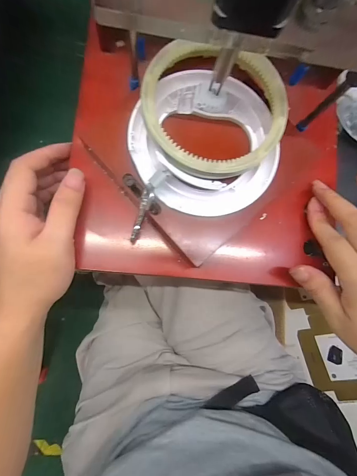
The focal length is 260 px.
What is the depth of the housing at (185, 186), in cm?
23.0
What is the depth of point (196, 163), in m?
0.215
